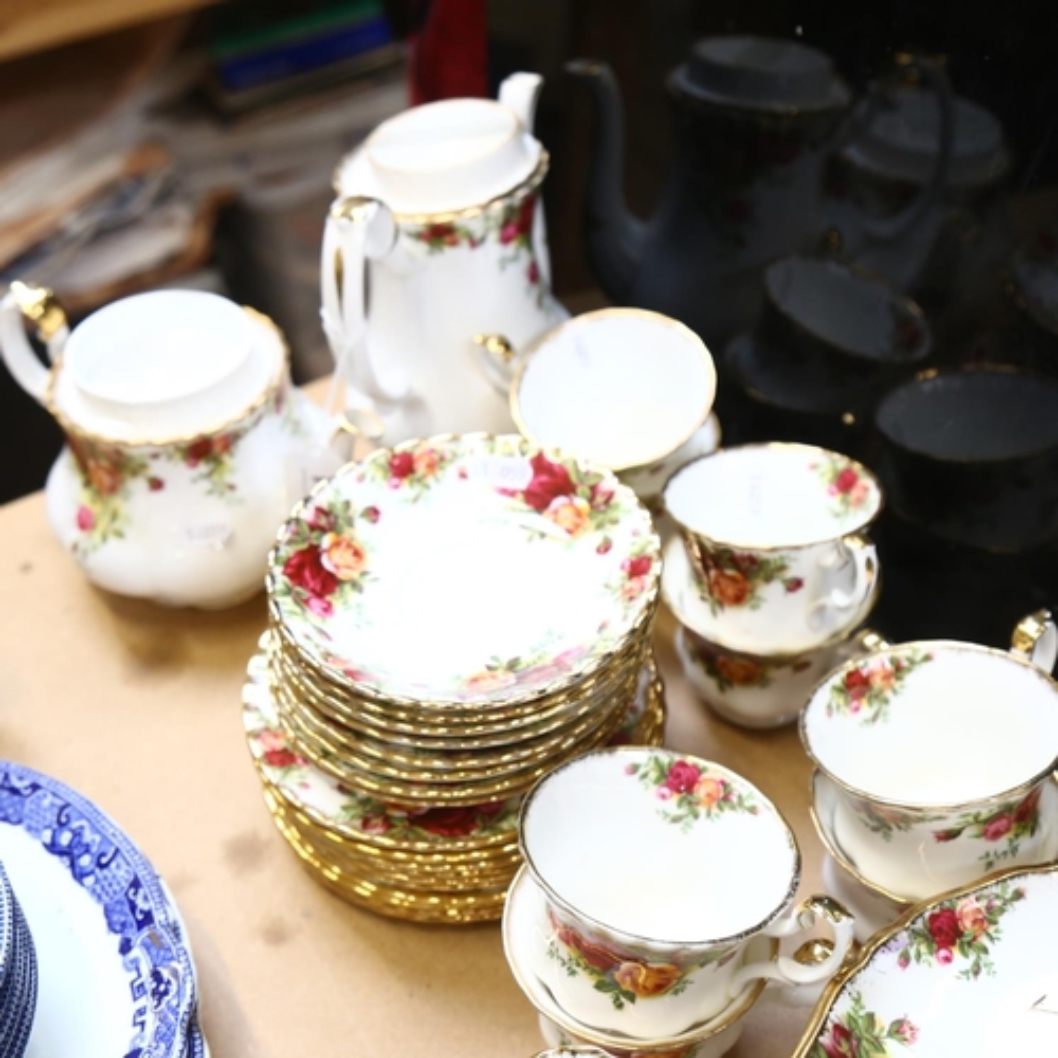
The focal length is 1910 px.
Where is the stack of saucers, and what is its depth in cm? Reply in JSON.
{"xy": [447, 661], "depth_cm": 71.8}
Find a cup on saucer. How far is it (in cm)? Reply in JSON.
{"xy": [663, 891], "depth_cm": 68.1}
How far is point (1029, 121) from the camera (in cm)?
71.4
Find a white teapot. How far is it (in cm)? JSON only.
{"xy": [441, 261], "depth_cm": 82.3}
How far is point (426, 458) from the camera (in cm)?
77.6
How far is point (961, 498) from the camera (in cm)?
77.5
